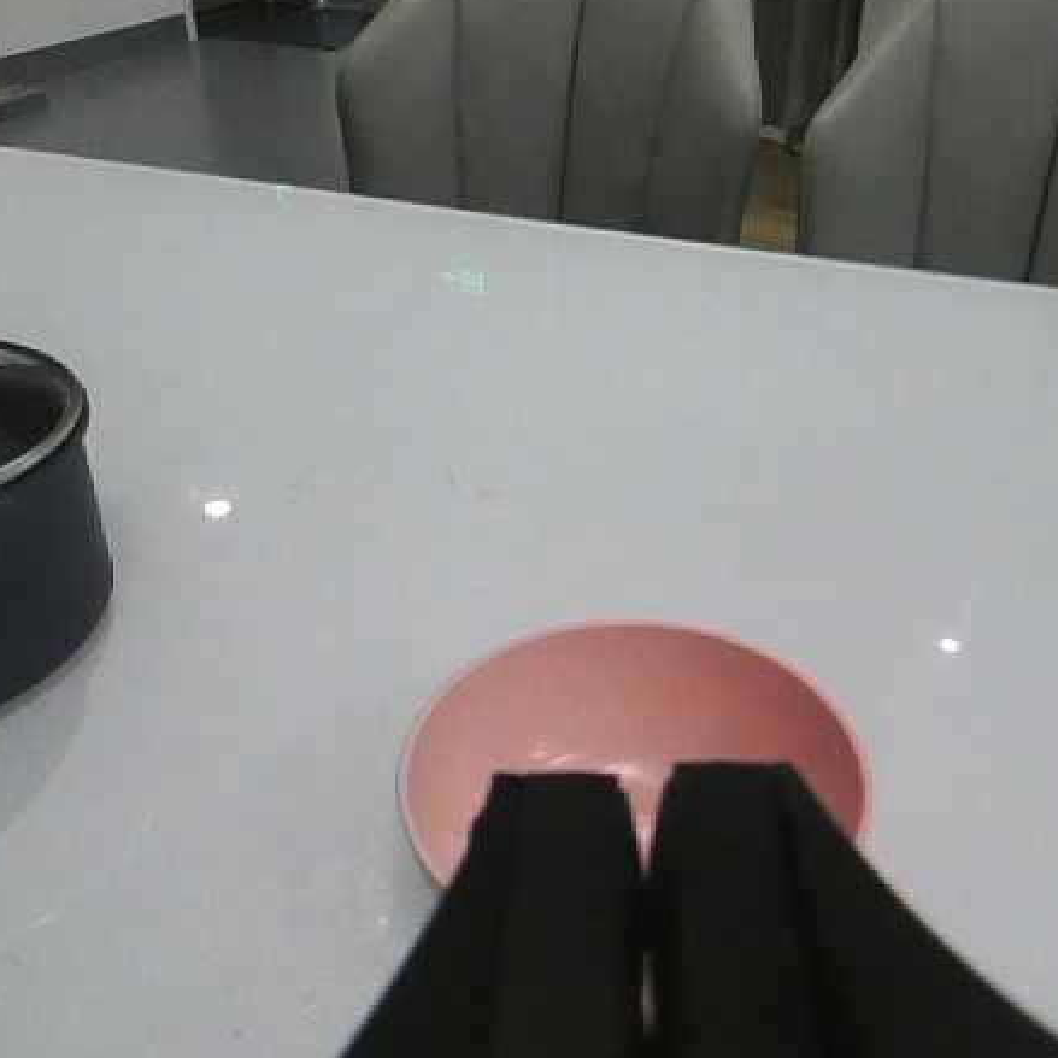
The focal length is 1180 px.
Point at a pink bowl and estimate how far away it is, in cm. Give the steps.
Pixel: (627, 700)
Edges: (404, 766), (840, 717)
Size in the image = √((840 - 404)² + (766 - 717)²) = 439 px
Real size ≈ 13.6 cm
Distance from the camera = focal length · real size / size in the image = 1180 · 13.6 / 439 = 36.6 cm
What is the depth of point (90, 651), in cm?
46.8
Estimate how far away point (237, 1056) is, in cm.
32.7
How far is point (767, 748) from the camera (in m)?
0.39
